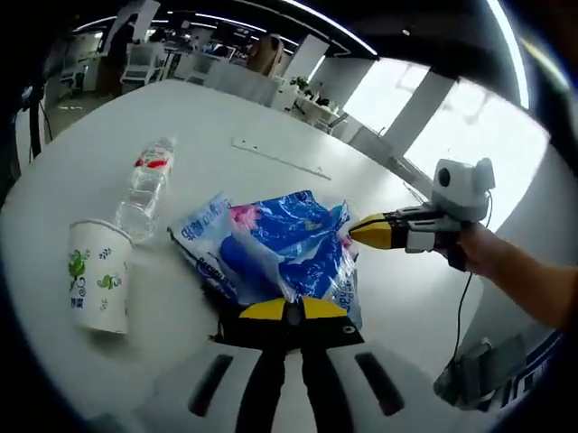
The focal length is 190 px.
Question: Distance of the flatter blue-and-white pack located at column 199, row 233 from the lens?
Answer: 18.8 centimeters

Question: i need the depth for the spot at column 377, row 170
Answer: 107.0 centimeters

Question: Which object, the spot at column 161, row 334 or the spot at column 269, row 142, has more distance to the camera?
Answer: The spot at column 269, row 142

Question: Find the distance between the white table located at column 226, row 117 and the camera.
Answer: 51.3 centimeters

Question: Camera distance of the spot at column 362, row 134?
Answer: 204.6 centimeters

